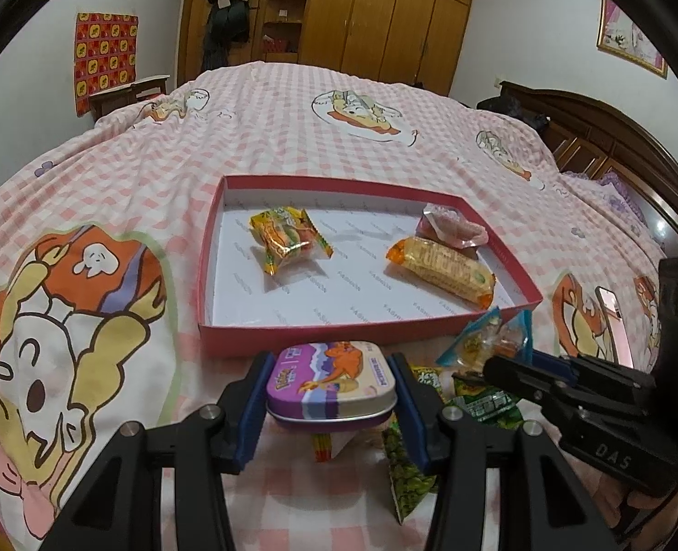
(1) Locate the wafer pack with one point. If it isn't there, say "can't see it".
Solution: <441, 265>
(2) Where in the image can you see the bedspread? If it isn't there, say "can't see it".
Solution: <111, 165>
(3) Check whether the camera can see a purple candy tin. Reply YES or NO.
Solution: YES
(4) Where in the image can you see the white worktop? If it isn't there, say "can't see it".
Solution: can't see it
